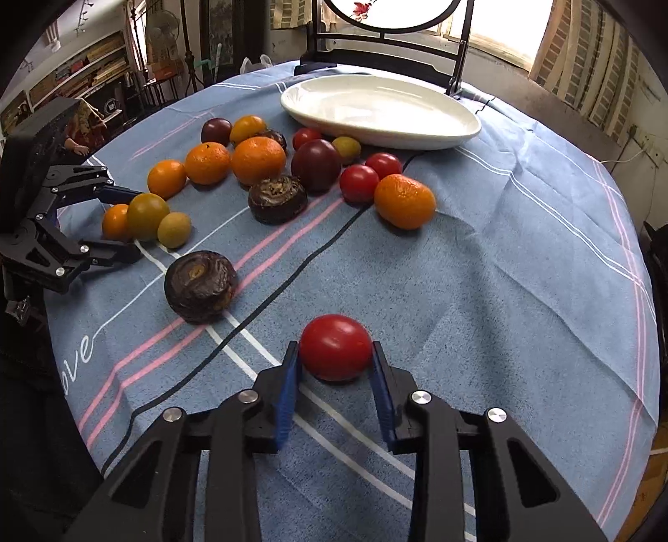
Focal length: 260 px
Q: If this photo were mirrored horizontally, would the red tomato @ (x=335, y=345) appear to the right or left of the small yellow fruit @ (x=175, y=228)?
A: left
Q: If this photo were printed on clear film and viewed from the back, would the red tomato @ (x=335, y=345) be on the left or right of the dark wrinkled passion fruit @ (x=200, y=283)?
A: left
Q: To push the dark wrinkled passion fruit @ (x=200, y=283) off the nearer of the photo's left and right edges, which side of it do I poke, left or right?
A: right
